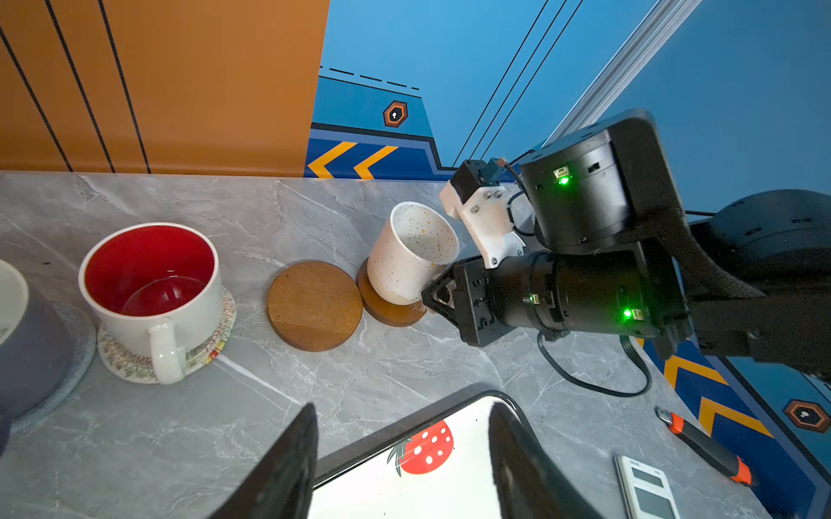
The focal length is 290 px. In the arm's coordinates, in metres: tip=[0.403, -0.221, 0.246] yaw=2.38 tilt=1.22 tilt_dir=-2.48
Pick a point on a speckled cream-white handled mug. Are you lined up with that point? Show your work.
Speckled cream-white handled mug: at (405, 276)
Where the gripper would land if it went straight down: (299, 492)
Gap right in the picture ≈ 0.061 m
Gap up in the picture ≈ 0.173 m
Picture right, in the arm's axes = (cos(yaw), sin(yaw)) = (cos(2.38), sin(2.38)) = (-0.724, 0.690)
Picture up, in the arm's axes = (-sin(yaw), cos(yaw)) = (-0.690, -0.724)
Move = gap right · picture right + gap up · picture up = 0.061 · (-0.724, 0.690) + 0.173 · (-0.690, -0.724) = (-0.164, -0.083) m
Goal = tip + move = (0.403, -0.221) + (-0.164, -0.083) = (0.239, -0.304) m
Distance to move = √((-0.164)² + (-0.083)²) = 0.184 m
Lined up (within 0.02 m)? 0.184 ≥ 0.02, so no
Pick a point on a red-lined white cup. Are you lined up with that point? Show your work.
Red-lined white cup: at (148, 276)
Where the gripper would land if it went straight down: (299, 492)
Gap right in the picture ≈ -0.175 m
Gap up in the picture ≈ 0.145 m
Picture right, in the arm's axes = (cos(yaw), sin(yaw)) = (cos(2.38), sin(2.38)) = (-0.724, 0.690)
Picture up, in the arm's axes = (-sin(yaw), cos(yaw)) = (-0.690, -0.724)
Move = gap right · picture right + gap up · picture up = -0.175 · (-0.724, 0.690) + 0.145 · (-0.690, -0.724) = (0.027, -0.226) m
Goal = tip + move = (0.403, -0.221) + (0.027, -0.226) = (0.430, -0.447) m
Distance to move = √(0.027² + (-0.226)²) = 0.228 m
Lined up (within 0.02 m)? 0.228 ≥ 0.02, so no
